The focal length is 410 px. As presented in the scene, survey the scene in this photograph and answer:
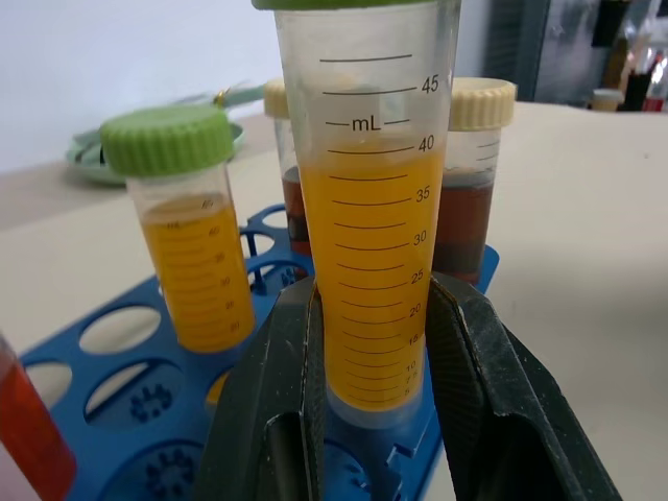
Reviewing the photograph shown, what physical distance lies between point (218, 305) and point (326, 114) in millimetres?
84

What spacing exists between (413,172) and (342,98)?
17 mm

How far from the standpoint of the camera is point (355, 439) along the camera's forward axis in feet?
0.34

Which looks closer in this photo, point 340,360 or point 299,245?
point 340,360

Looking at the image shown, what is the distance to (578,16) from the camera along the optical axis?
1.16m

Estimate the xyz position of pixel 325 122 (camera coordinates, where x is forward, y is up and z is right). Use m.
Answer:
(0.068, 0.022, -0.001)

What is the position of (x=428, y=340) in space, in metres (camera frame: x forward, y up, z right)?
(0.092, -0.020, 0.022)

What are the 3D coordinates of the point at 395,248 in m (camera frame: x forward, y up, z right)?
(0.076, 0.001, 0.012)

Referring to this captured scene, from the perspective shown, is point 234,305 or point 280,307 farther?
point 234,305

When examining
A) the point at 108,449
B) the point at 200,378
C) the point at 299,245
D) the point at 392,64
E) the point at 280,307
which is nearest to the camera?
the point at 392,64

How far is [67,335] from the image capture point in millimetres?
149

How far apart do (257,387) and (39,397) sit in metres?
0.07

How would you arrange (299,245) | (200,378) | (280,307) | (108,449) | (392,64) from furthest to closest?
(299,245)
(200,378)
(108,449)
(280,307)
(392,64)

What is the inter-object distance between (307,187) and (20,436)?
80mm

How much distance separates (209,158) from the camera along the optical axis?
0.11 m

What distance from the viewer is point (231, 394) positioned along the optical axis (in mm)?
63

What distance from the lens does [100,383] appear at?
12.9 centimetres

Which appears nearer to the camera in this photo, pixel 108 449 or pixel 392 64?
pixel 392 64

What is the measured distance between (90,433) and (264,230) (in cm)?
12.2

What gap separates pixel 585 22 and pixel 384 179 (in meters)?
1.51

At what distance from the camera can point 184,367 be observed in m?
0.13

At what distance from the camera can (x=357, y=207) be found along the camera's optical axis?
2.85 inches

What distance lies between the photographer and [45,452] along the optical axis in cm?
9.3
